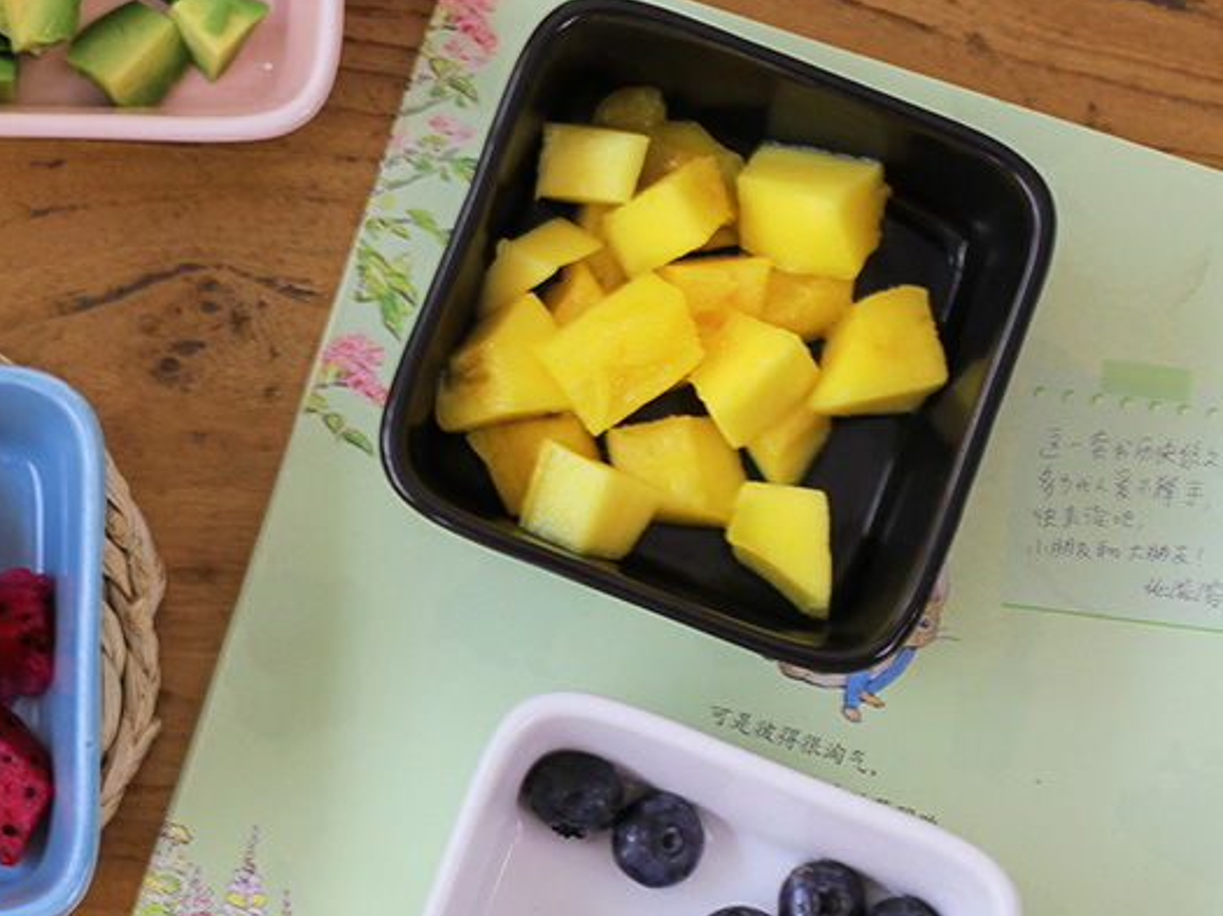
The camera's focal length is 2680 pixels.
What's the z-distance of the point at (967, 681) from the camera? About 44.9 cm.
What's the z-distance of the black square ceramic bowl near (863, 460) from the camera? About 44.3 cm.
What's the z-distance of the point at (998, 670) from the camera? About 44.9 cm.
What's the z-distance of the point at (359, 761) from the camera? About 44.3 cm.
What's the z-distance of the point at (103, 299) from the camera? About 44.7 cm.
